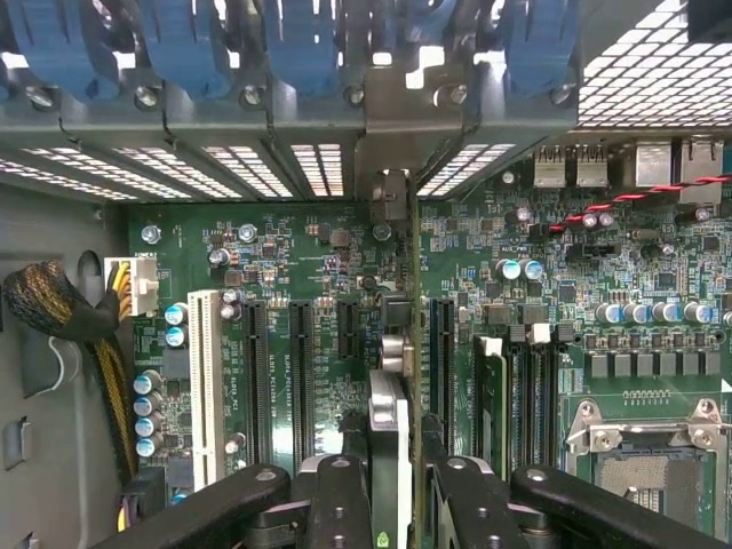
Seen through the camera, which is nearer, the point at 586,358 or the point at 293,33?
the point at 293,33

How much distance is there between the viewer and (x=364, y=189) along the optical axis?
6.50 inches

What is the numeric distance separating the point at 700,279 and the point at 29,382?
0.272 m

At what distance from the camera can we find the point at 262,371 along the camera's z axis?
199 millimetres

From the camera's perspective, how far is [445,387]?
19.9 centimetres

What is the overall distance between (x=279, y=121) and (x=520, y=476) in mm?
91

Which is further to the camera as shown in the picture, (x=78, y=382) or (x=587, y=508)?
(x=78, y=382)

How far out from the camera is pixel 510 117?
3.57 inches

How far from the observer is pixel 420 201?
20.0 cm

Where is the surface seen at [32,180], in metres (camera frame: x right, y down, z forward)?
(-0.099, -0.030, 0.132)

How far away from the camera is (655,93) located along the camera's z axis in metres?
0.131

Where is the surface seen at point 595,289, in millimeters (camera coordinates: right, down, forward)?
(104, 4, 203)

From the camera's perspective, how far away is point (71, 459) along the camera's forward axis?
0.542ft

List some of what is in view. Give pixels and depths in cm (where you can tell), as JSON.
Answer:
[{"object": "green motherboard", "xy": [308, 257], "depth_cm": 19.9}, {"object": "gpu", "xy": [391, 423]}, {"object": "square processor socket", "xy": [652, 446], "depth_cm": 20.5}, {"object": "white socket", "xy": [205, 384], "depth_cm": 18.8}]

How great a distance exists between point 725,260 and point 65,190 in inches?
10.76

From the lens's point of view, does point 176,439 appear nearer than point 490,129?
No

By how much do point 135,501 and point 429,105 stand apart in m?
0.184

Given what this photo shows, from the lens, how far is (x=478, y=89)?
0.296ft
